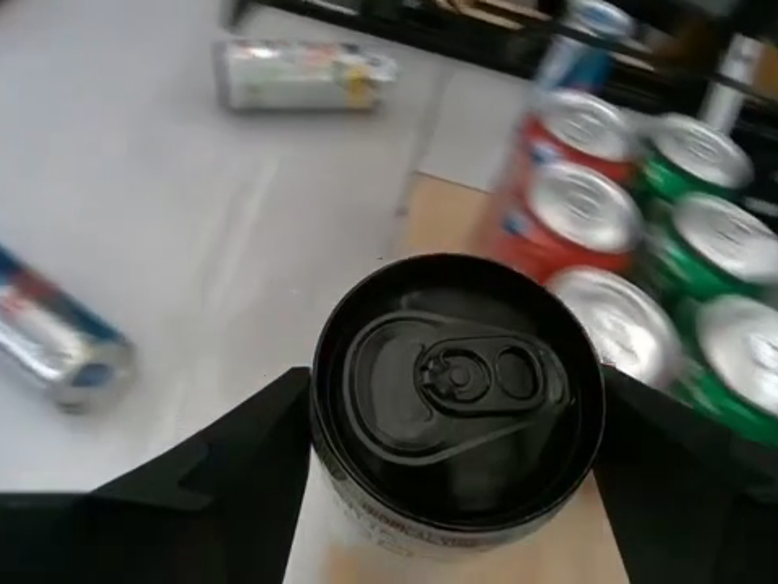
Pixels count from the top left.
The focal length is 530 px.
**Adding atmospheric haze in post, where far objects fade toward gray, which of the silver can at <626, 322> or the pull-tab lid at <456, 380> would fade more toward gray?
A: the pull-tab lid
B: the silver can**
B

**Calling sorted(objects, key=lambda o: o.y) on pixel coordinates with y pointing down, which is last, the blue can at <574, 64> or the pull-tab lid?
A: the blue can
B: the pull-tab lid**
B

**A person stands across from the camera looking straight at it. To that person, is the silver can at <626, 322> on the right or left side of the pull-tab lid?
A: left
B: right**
A

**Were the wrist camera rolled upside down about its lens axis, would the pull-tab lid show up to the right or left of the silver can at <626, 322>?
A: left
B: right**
B

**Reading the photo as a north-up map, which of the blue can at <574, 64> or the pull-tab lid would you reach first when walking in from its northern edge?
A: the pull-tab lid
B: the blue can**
B

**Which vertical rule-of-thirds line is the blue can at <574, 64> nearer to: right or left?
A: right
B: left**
A

